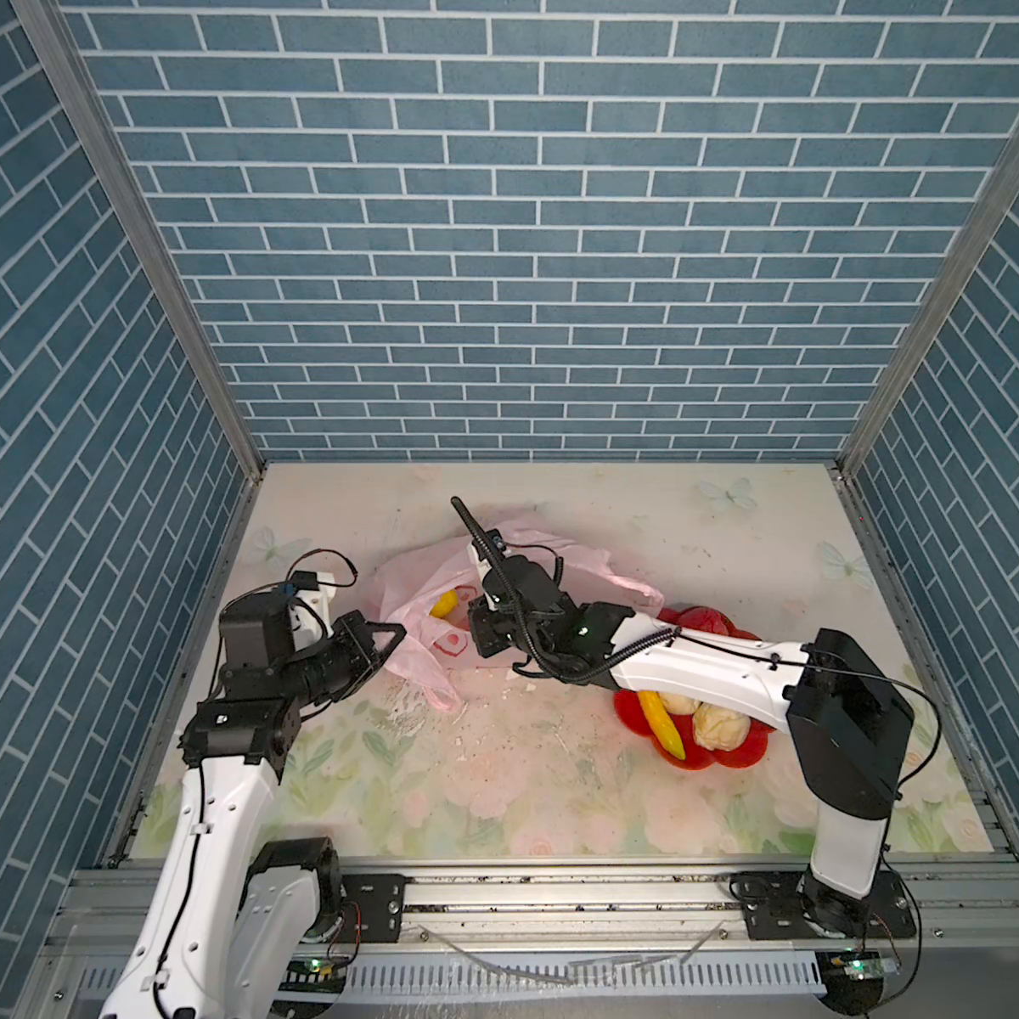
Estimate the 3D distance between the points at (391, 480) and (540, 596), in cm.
64.9
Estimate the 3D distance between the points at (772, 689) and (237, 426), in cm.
104.1
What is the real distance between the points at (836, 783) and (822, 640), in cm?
10.9
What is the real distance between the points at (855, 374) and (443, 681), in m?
0.897
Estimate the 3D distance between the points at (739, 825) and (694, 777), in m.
0.078
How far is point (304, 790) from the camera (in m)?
0.844
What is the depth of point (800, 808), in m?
0.839
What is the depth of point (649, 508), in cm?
117.2
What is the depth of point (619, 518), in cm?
115.7
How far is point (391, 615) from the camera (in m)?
0.768
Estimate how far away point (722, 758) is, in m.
0.846
